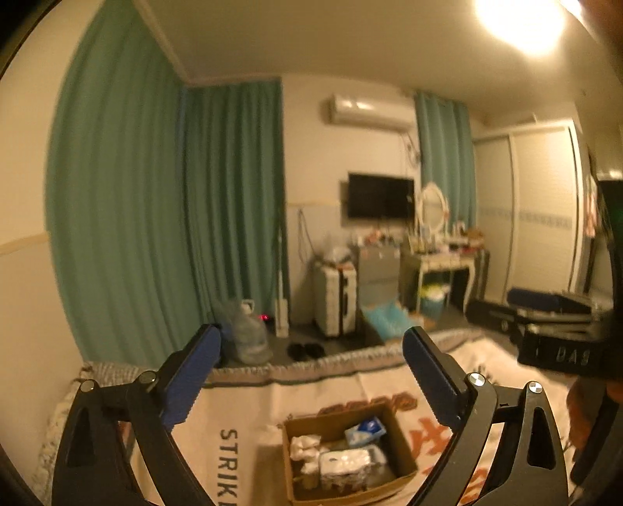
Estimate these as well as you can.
viewer distance to the wrapped white pack seen at (344, 463) ... 0.3 meters
viewer distance to the blue-and-white tissue pack seen at (363, 428) ... 0.4 meters
viewer distance to the white crumpled cloth seen at (306, 446) ... 0.3 meters
viewer distance to the spot at pixel (365, 116) ... 1.9 meters
viewer distance to the spot at pixel (306, 158) ... 2.0 meters
viewer distance to the spot at pixel (150, 211) ... 1.3 meters
